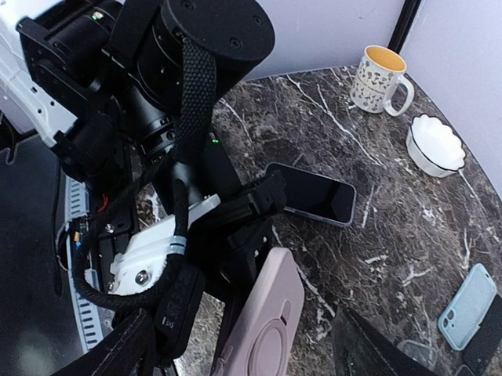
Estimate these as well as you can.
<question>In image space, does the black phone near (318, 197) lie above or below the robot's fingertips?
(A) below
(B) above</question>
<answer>B</answer>
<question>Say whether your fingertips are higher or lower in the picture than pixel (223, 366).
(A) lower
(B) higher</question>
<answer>B</answer>
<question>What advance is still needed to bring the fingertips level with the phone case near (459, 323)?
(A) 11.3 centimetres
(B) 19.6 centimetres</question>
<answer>A</answer>
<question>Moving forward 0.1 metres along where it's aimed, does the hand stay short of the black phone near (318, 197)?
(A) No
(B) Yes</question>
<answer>B</answer>
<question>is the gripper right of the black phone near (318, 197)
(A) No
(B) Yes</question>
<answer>A</answer>
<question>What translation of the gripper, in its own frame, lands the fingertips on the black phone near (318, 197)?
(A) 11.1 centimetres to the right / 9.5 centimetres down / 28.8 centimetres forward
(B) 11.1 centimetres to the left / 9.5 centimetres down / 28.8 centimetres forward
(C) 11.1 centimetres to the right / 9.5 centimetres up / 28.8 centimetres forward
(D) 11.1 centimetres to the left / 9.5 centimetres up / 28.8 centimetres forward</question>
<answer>A</answer>
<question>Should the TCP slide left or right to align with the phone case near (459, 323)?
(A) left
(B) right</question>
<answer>B</answer>
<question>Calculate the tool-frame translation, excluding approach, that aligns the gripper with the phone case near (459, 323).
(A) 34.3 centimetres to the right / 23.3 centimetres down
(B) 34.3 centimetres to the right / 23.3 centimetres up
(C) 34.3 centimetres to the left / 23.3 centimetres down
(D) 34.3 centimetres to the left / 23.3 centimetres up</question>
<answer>A</answer>
